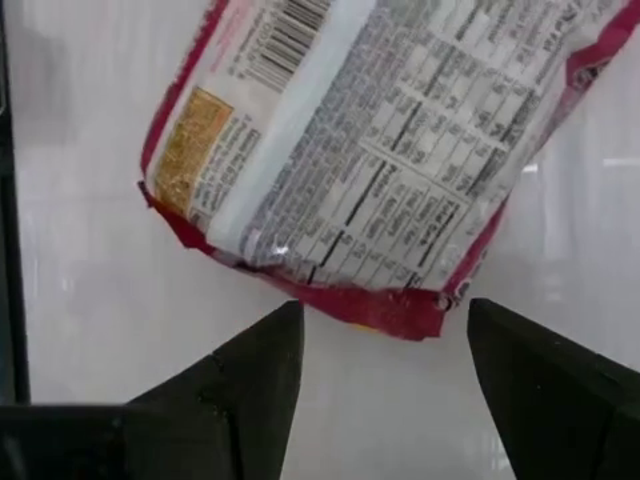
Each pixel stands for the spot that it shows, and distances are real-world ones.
the spot at x=315, y=103–the spot at x=247, y=239 distance: 40 mm
the spot at x=110, y=380–the spot at x=232, y=360 distance: 124 mm
the spot at x=556, y=95–the spot at x=34, y=460 distance: 118 mm
distance from camera to the spot at x=247, y=239: 117 mm
larger camera distance the spot at x=556, y=95 or the spot at x=163, y=132: the spot at x=163, y=132
the spot at x=232, y=360 vs the spot at x=315, y=103 nearer camera: the spot at x=232, y=360
farther item, the spot at x=34, y=460 vs the spot at x=110, y=380: the spot at x=110, y=380
